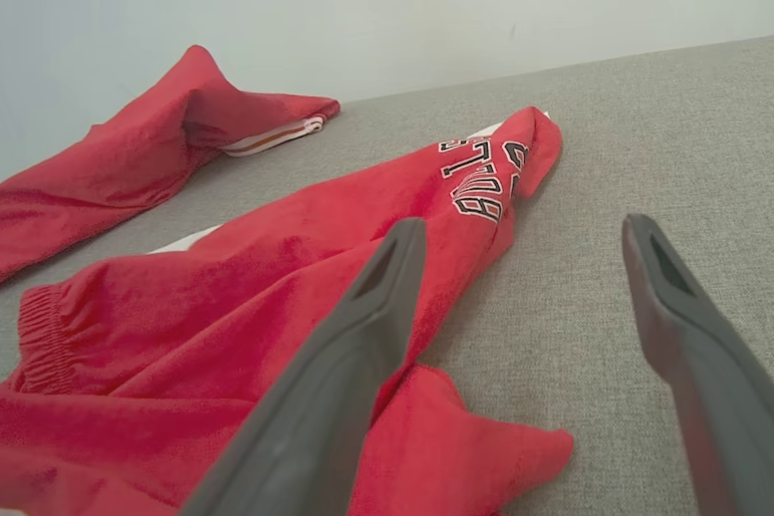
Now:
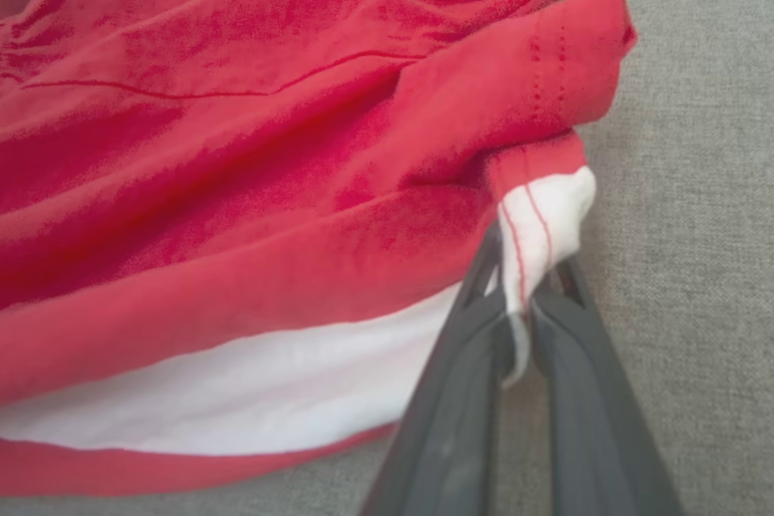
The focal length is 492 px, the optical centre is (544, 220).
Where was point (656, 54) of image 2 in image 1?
[643, 178]
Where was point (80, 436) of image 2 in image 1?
hidden
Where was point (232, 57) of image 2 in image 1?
[350, 204]
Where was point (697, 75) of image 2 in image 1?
[672, 188]
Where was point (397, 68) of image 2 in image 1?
hidden
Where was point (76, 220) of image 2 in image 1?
[264, 321]
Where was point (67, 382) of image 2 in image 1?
hidden
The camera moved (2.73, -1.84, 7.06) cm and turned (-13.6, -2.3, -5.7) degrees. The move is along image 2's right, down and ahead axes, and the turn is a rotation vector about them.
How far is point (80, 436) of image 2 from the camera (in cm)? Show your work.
Same point in image 1: hidden, so can't triangulate
Depth ≈ 12.0 cm
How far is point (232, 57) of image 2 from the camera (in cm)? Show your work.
Same point in image 1: (350, 204)
Lens distortion: small
Without the rotation = (350, 204) rotated by (13.6, 2.3, 5.7) degrees = (374, 66)
Parallax in x = 374 - 232 = 142 px
Pixels from centre = 374 - 544 = -170 px
Depth = (focal length × move right - pixels from centre × move ahead) / parallax = (492 × 2.73 - (-170) × 7.06) / 142 = (1343.16 - (-1200.2)) / 142 = 2543.36 / 142 = 17.9 cm
